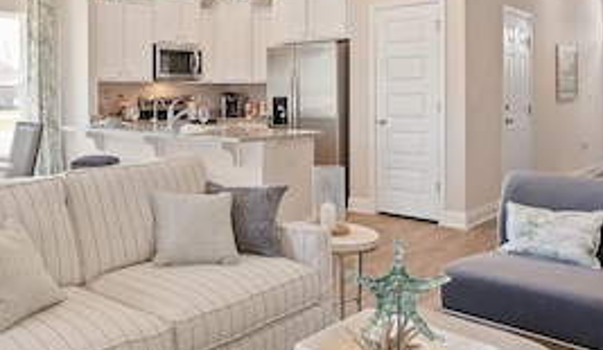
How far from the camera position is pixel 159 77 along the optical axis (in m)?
7.07

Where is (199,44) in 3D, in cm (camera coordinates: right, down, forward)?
(-128, -161, 757)

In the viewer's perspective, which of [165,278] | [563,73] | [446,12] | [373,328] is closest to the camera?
[373,328]

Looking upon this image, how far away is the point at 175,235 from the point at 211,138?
187 cm

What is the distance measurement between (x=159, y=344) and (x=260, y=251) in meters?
0.89

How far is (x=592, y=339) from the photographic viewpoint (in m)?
2.64

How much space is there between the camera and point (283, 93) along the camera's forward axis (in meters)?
7.16

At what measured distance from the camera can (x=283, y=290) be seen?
102 inches

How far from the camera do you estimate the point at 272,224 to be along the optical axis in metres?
2.87

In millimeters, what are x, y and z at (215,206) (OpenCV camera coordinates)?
(-397, 142, 2771)

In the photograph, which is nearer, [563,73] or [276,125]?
[276,125]

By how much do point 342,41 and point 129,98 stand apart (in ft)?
8.19

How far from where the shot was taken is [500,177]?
700 cm

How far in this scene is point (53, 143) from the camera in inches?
239

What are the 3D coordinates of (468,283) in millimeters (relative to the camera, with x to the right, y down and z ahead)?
(662, 462, 2929)

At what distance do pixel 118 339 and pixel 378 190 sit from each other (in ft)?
16.4

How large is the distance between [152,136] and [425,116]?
8.98 ft

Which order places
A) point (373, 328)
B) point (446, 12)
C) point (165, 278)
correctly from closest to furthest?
point (373, 328), point (165, 278), point (446, 12)

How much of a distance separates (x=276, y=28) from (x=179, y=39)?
3.75 feet

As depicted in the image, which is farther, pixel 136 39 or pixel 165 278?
pixel 136 39

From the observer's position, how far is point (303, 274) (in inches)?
107

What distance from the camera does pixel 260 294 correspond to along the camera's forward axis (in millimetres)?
2466
